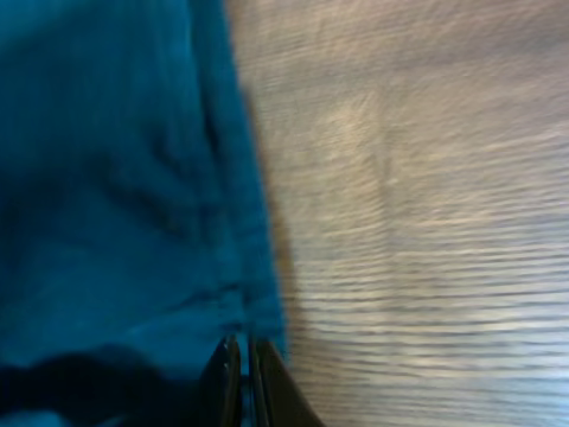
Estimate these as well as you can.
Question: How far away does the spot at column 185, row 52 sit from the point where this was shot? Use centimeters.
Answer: 14.5cm

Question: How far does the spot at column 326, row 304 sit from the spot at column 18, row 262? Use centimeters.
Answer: 15.0cm

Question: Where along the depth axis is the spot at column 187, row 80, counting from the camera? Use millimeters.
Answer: 146mm

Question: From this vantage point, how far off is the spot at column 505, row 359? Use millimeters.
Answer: 130mm

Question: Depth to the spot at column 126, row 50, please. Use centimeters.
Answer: 15.1cm

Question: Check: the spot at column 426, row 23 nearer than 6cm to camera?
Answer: no

